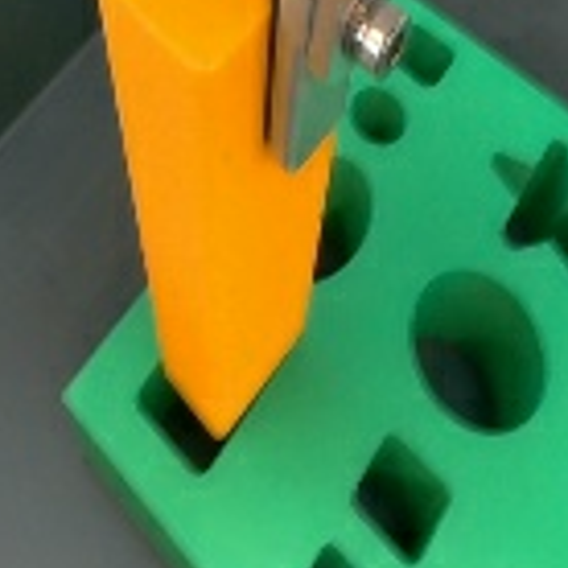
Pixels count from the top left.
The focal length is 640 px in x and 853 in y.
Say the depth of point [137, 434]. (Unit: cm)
23.5
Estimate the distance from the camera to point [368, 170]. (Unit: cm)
29.1
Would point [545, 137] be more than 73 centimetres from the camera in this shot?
no
